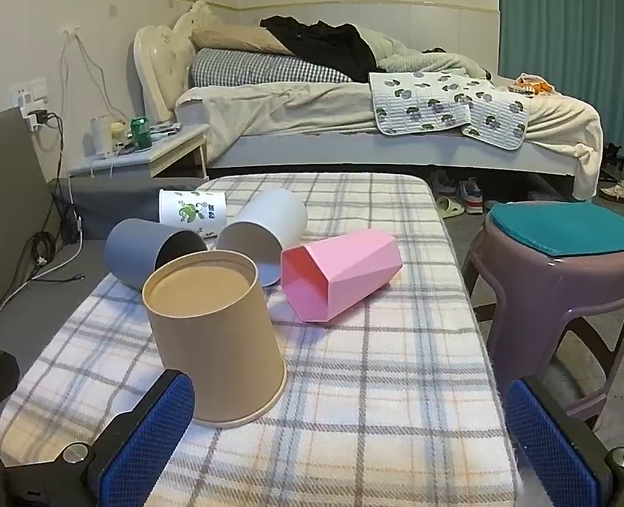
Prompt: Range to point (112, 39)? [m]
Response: 1.241 m

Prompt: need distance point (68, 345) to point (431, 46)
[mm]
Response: 3016 mm

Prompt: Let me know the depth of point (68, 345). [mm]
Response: 295 mm

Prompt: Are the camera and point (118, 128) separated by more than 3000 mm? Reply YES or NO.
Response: NO

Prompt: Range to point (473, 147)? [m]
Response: 1.429 m

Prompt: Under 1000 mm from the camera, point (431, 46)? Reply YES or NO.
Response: NO

